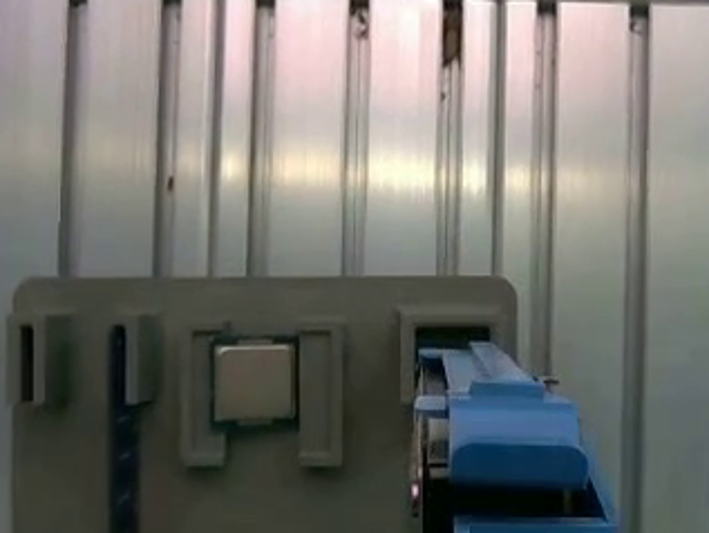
Please verify whether the lens is less than 60 centimetres from the spot at column 421, row 303. Answer yes or no.
Yes.
Range to the spot at column 683, row 204? Use centimetres.
36.8
How far from the camera would you say the spot at column 450, row 12 is? Use centimetres.
38.1
What's the z-distance of the spot at column 520, row 316 from the camera? Use centimetres.
37.0
How far back from the lens is the spot at column 159, row 478? Use centimetres.
37.2
30 centimetres: is the spot at column 296, row 260 farther than that from the camera? Answer yes or no.
Yes.
If I drew a straight line from the spot at column 421, row 303 to the spot at column 683, row 204, how long would it be? Use centimetres.
12.0
